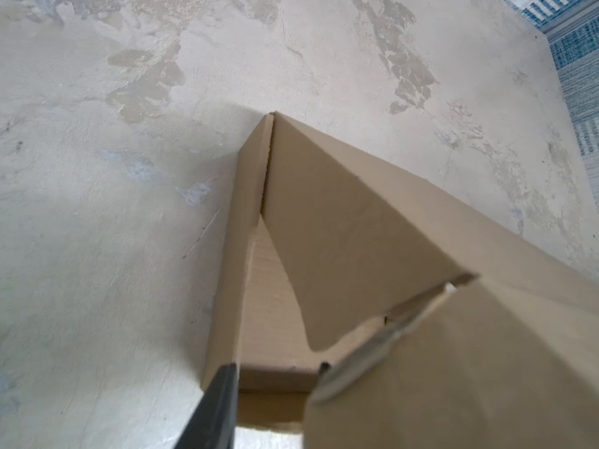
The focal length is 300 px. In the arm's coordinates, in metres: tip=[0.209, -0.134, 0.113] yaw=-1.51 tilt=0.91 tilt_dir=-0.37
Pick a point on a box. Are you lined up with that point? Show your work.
Box: pixel (374, 228)
Going straight down, the gripper lands at: (191, 354)
Gap right in the picture ≈ 0.022 m
Gap up in the picture ≈ 0.043 m
Picture right, in the arm's axes = (cos(yaw), sin(yaw)) = (cos(-1.51), sin(-1.51)) = (0.061, -0.998)
Picture up, in the arm's axes = (-sin(yaw), cos(yaw)) = (0.998, 0.061)
Move = gap right × picture right + gap up × picture up = 0.022 × (0.061, -0.998) + 0.043 × (0.998, 0.061) = (0.044, -0.019) m
New position = tip + move = (0.209, -0.134) + (0.044, -0.019) = (0.253, -0.153) m
Distance to move = √(0.044² + (-0.019)²) = 0.048 m
Lined up (within 0.02 m)? 0.048 ≥ 0.02, so no
